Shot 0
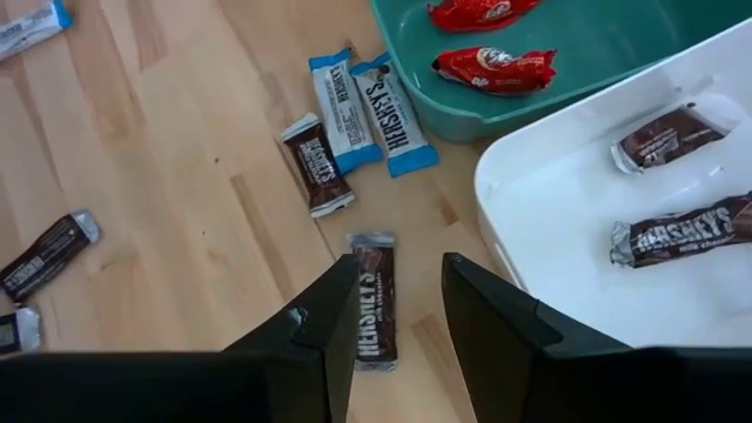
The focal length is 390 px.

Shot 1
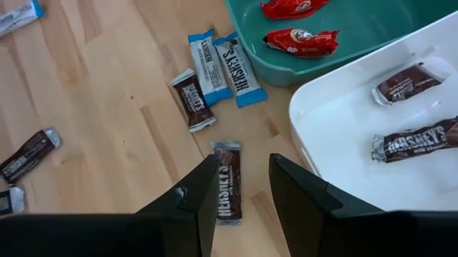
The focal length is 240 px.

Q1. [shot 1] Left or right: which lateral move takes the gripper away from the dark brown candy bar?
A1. Left

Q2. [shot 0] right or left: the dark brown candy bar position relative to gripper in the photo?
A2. Right

